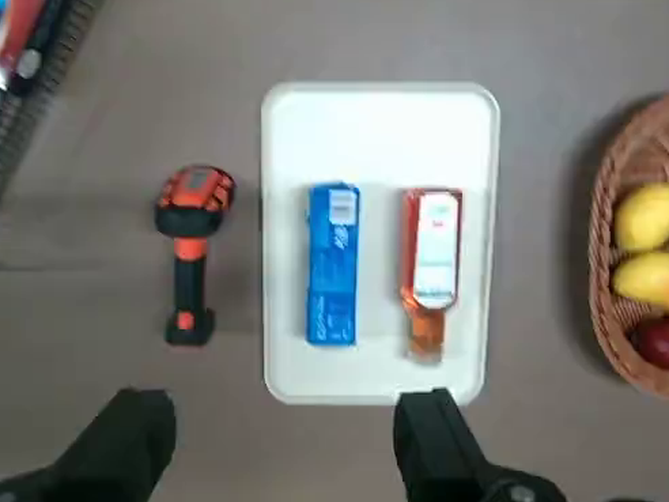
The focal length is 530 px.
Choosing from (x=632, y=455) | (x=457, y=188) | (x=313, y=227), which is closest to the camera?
(x=313, y=227)

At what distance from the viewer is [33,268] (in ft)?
2.042

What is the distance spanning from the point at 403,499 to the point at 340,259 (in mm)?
344

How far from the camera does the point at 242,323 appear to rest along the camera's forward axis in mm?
639

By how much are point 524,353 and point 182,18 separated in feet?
1.837

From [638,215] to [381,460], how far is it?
418 millimetres

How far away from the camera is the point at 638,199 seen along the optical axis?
56.9 centimetres

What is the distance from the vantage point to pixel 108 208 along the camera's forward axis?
2.001 ft

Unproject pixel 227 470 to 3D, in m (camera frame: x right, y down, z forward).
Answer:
(-0.137, 0.281, 0.675)

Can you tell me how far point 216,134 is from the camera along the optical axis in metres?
0.595

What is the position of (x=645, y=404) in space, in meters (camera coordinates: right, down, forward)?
(0.387, 0.192, 0.668)

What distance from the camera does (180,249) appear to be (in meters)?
0.543

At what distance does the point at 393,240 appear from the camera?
0.622m

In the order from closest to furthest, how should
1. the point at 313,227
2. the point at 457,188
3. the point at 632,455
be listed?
the point at 313,227 < the point at 457,188 < the point at 632,455

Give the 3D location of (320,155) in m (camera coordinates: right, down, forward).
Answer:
(-0.017, -0.109, 0.601)

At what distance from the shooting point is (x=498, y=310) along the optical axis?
2.103 feet

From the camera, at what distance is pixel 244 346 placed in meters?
0.644

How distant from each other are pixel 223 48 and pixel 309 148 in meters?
0.147

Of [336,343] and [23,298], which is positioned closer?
[336,343]

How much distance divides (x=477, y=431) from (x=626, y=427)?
0.186 metres

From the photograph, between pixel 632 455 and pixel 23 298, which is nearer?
pixel 23 298

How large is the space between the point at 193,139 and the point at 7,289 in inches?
11.65

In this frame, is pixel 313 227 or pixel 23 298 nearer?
pixel 313 227
